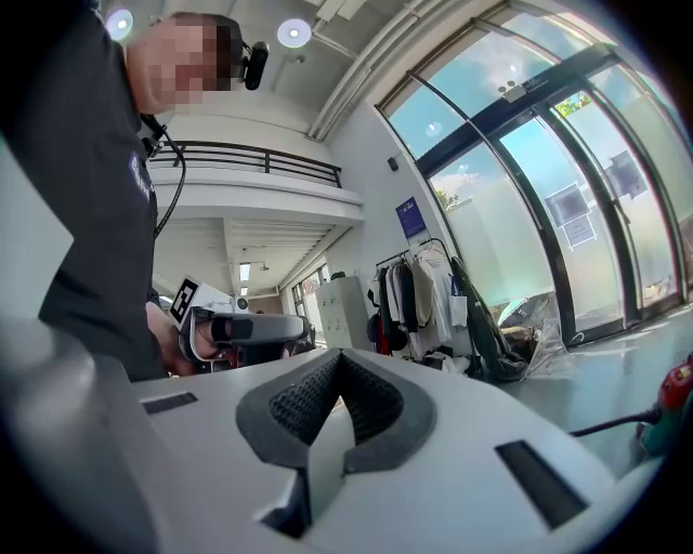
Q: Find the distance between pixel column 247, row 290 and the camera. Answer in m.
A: Around 5.16 m
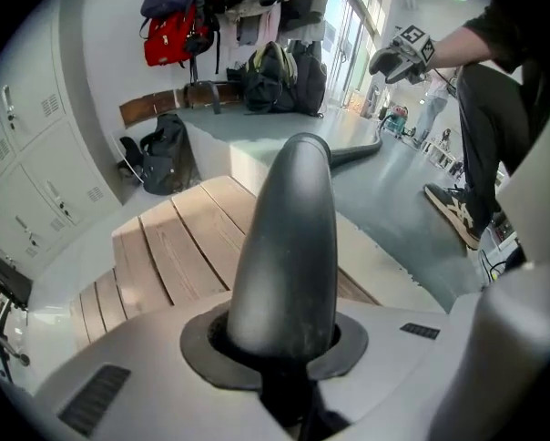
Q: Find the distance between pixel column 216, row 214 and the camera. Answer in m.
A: Around 0.30 m
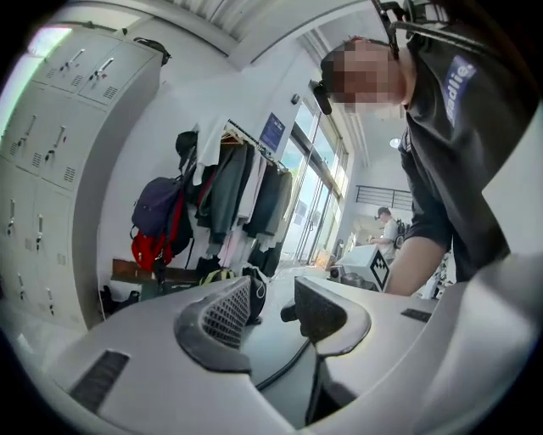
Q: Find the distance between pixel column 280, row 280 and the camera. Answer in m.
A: Around 1.95 m
